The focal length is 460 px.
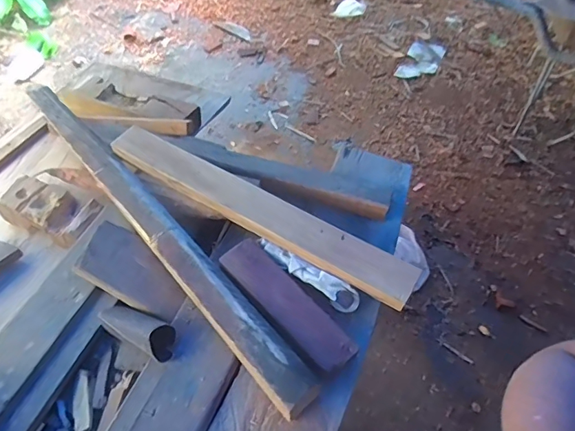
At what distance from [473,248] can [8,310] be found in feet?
4.175

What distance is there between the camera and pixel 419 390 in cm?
115.3

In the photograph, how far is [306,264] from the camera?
1.785ft

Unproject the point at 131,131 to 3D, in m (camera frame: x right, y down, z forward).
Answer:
(-0.227, -0.122, 0.666)

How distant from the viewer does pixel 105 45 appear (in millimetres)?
2246

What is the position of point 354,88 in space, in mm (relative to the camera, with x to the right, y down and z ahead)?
(289, -546, 2003)

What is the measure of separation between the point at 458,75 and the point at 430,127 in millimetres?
409

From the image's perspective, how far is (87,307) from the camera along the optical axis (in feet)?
1.804

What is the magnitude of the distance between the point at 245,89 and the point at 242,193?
5.003ft

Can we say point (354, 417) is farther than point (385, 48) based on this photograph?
No

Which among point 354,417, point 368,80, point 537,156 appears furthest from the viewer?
point 368,80

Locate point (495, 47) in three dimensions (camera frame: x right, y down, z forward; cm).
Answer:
(96.2, -78.0, 218.6)

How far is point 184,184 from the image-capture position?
1.966 feet

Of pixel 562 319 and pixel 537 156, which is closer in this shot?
pixel 562 319

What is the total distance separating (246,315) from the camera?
489 millimetres

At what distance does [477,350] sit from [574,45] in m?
1.027

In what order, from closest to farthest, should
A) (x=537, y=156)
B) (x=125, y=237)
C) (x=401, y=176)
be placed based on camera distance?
(x=125, y=237) < (x=401, y=176) < (x=537, y=156)

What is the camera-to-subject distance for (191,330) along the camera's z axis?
517mm

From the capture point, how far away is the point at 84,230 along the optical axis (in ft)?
2.020

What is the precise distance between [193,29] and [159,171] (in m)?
1.997

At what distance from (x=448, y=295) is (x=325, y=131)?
79.8 cm

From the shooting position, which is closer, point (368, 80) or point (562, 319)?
point (562, 319)

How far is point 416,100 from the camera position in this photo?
1.950m
